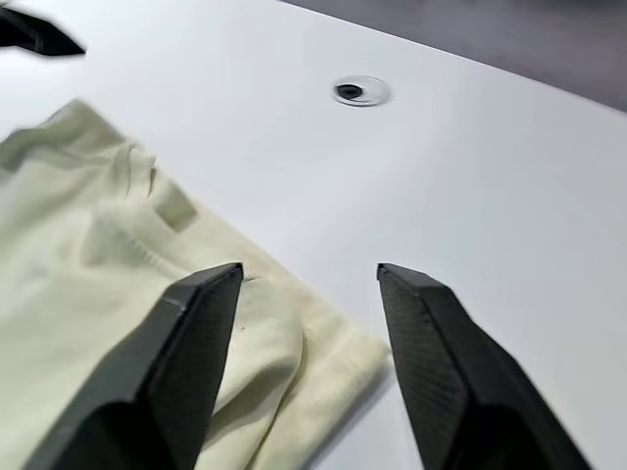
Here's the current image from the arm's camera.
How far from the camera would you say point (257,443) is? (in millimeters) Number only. 112
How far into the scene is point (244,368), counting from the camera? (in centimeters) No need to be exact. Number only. 12
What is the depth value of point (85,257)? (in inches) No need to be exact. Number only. 7
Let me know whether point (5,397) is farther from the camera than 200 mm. no
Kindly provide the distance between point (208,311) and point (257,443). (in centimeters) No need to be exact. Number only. 7
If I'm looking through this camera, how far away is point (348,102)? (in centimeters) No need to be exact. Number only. 28
